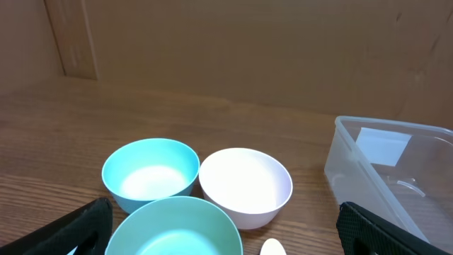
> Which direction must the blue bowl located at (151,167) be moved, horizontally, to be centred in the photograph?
right
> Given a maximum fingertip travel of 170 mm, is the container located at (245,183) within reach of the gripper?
no
